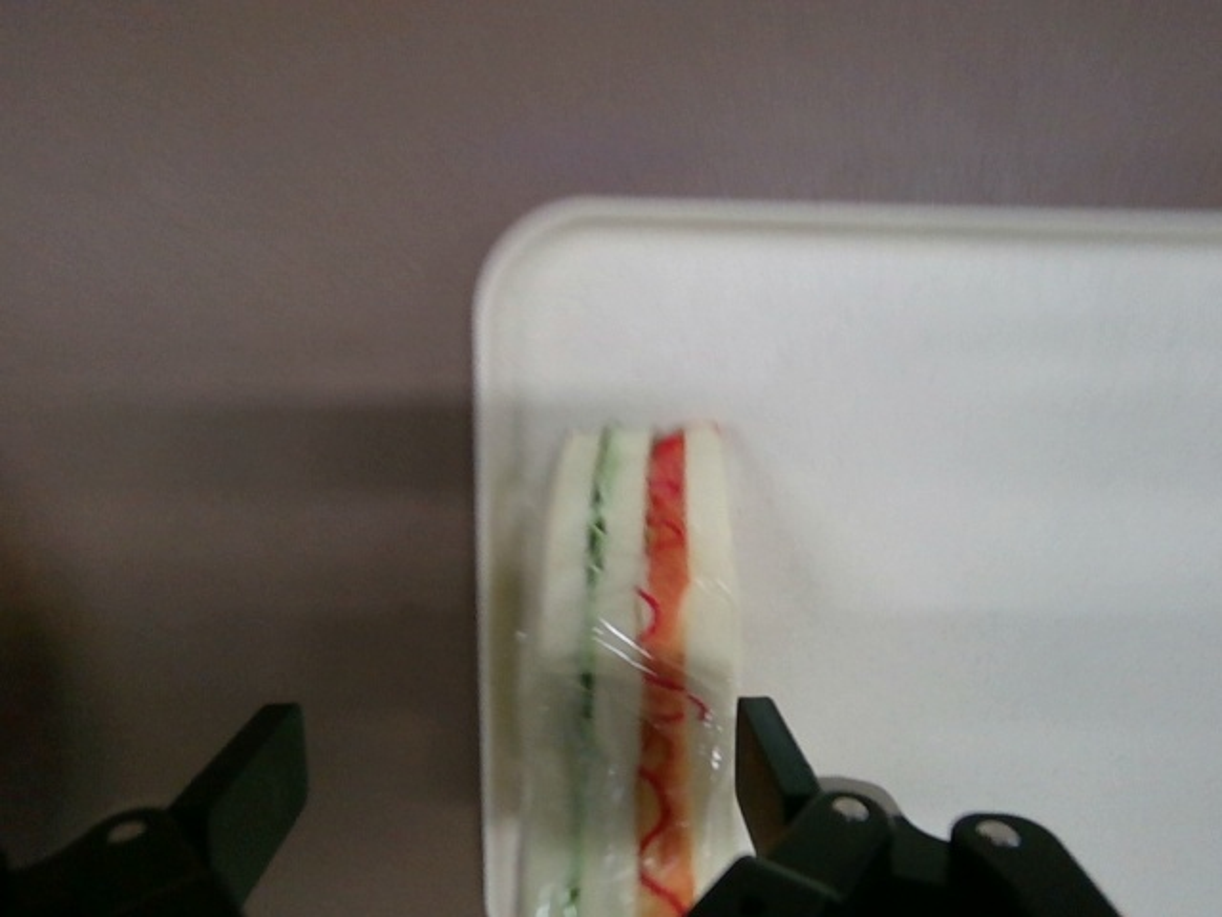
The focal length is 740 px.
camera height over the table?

23.2 centimeters.

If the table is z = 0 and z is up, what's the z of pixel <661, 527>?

3.7 centimeters.

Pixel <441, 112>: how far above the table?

0.0 centimeters.

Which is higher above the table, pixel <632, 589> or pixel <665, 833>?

Pixel <665, 833>.

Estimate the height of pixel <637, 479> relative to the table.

2.4 centimeters.

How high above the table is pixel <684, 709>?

7.0 centimeters.

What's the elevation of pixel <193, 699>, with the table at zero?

0.0 centimeters.

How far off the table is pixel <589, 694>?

7.1 centimeters.

